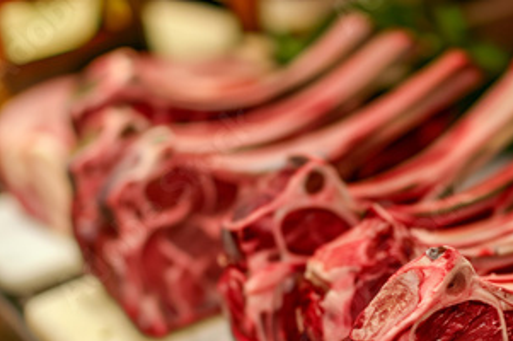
Euclidean distance the raw meat seen at (200, 191) to the stack of meat cuts seen at (408, 239) (cm)	17.4
viewer distance to the raw meat seen at (200, 191) (cm)	75.2
the stack of meat cuts observed depth (cm)	63.1
the spot at pixel (138, 268) camera distance (cm)	75.0
depth reading for the spot at pixel (418, 174) (cm)	73.8
the spot at pixel (178, 278) depth (from camera) (cm)	76.6
distance from camera to the spot at pixel (329, 67) (cm)	87.8
